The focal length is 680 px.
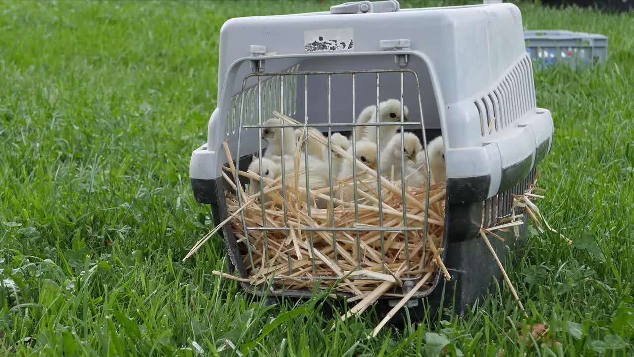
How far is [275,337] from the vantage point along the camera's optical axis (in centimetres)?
167

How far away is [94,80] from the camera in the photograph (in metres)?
4.96

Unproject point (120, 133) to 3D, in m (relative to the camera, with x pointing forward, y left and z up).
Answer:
(3.58, 1.03, 0.24)

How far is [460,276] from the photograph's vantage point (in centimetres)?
176

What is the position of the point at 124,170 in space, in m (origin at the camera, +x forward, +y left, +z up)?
(3.01, 0.85, 0.03)

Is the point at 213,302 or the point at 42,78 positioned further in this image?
the point at 42,78

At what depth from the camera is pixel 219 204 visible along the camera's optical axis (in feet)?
6.31

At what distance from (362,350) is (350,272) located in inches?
8.1

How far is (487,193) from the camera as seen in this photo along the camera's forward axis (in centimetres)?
167

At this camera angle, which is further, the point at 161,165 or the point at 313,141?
the point at 161,165

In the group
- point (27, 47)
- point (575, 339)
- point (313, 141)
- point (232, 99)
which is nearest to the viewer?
point (575, 339)

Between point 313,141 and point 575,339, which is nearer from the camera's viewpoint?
point 575,339

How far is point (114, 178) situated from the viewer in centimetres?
287

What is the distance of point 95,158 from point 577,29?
19.0ft

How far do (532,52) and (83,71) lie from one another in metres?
3.42

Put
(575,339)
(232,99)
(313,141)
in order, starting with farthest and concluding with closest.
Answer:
(313,141) → (232,99) → (575,339)

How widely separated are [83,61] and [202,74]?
1.05 meters

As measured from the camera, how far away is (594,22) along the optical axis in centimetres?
756

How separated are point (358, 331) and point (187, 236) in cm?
88

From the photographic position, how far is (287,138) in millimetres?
2637

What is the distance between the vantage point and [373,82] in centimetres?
279

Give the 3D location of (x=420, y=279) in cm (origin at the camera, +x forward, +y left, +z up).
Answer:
(186, -28, -28)

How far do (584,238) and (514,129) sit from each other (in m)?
0.44
